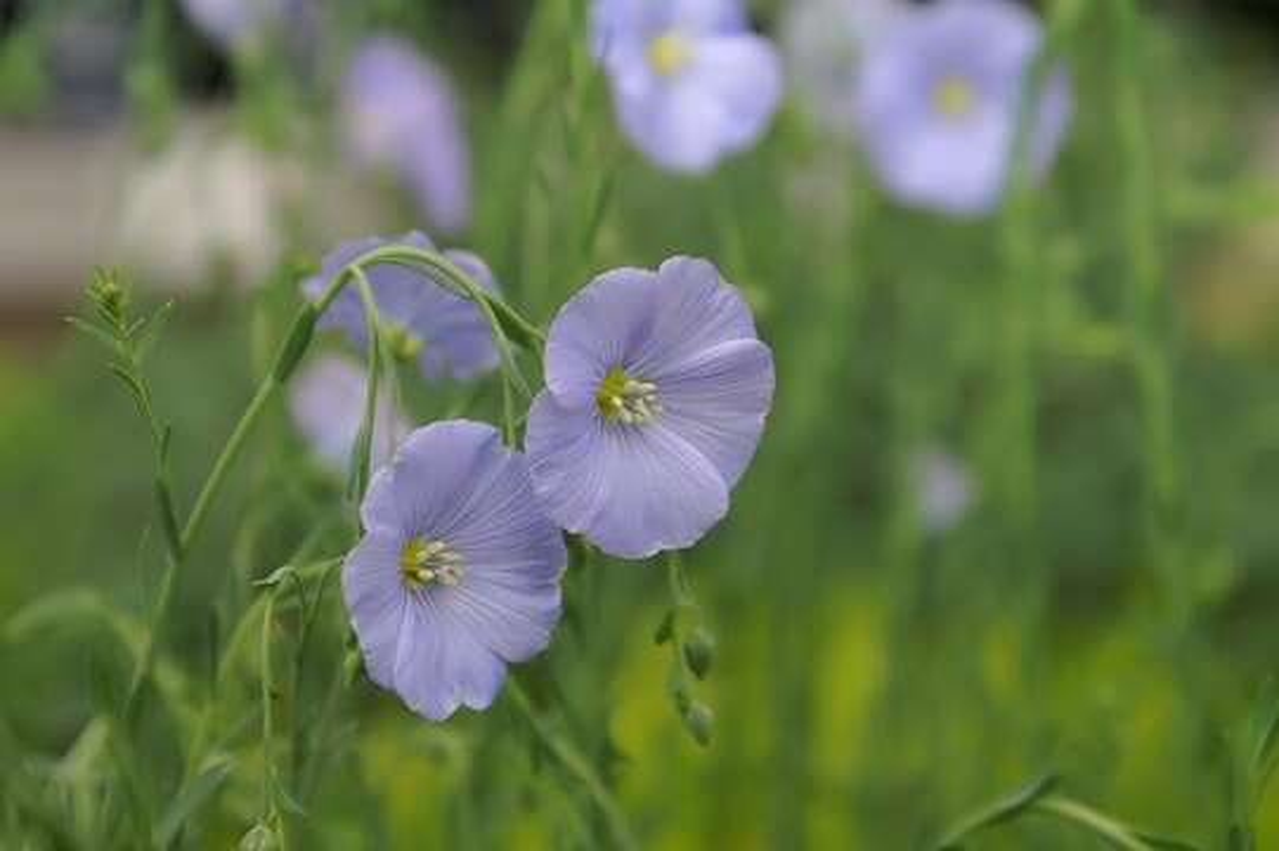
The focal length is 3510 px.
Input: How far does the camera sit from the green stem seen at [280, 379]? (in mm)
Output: Approximately 357 millimeters.
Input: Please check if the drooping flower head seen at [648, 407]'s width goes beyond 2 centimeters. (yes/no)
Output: Yes.
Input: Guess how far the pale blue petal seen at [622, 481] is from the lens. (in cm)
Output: Approximately 34.8 centimeters.
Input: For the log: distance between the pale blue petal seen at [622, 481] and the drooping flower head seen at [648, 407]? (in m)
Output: Approximately 0.011 meters.
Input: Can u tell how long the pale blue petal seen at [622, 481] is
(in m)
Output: Approximately 0.021 meters.
